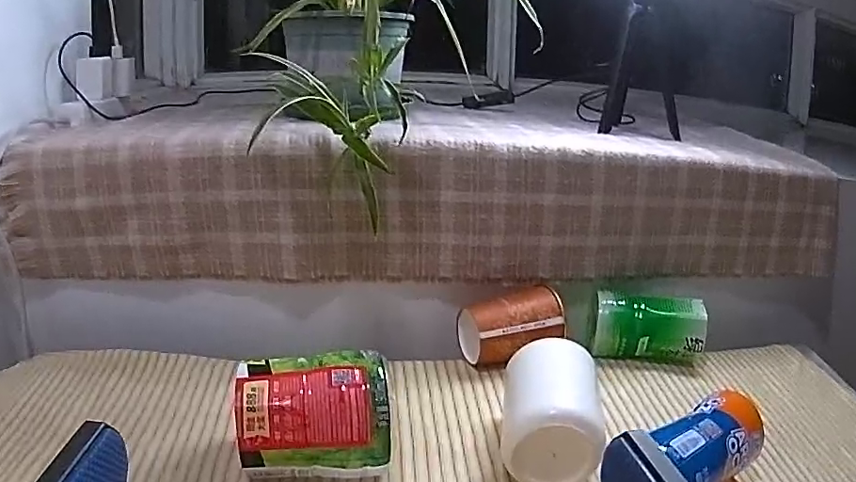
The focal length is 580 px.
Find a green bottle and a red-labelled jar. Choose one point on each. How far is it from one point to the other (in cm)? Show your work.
Green bottle: at (650, 326), depth ~ 49.2 cm
Red-labelled jar: at (314, 420), depth ~ 33.5 cm
Offset in the image plane ~ 30.2 cm
Depth offset = 49.2 - 33.5 = 15.7 cm
Straight-line distance = sqrt(offset in the image plane**2 + depth offset**2) = sqrt(30.2**2 + 15.7**2) = 34.0 cm
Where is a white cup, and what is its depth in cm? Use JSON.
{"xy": [551, 415], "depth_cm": 33.6}
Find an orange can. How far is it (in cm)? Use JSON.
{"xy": [512, 321], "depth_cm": 48.9}
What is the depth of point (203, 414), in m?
0.43
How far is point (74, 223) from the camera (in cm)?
50.7
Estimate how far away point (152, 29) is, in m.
1.08
